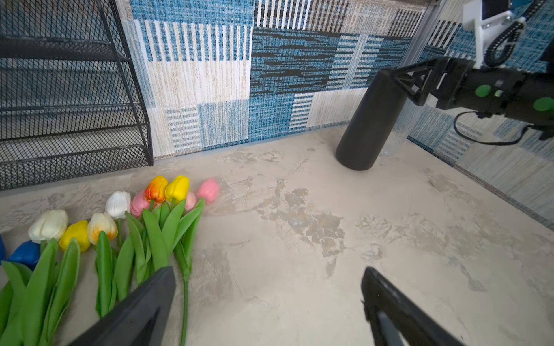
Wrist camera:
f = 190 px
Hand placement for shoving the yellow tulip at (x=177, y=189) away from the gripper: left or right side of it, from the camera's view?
right

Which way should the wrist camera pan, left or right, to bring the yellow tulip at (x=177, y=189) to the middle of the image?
left

